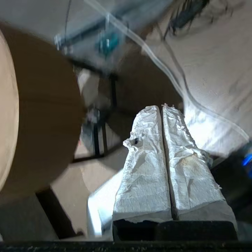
the point at (49,216) distance from viewpoint (cm): 109.1
the point at (110,125) depth estimate (cm): 100.8
estimated 3D distance, the point at (134,66) to the point at (49,216) (cm): 80.6
the point at (134,66)/the point at (221,46) farther from lens: point at (134,66)
the point at (71,188) depth (from camera) (cm): 111.8
viewer distance to the point at (58,112) (cm): 45.3
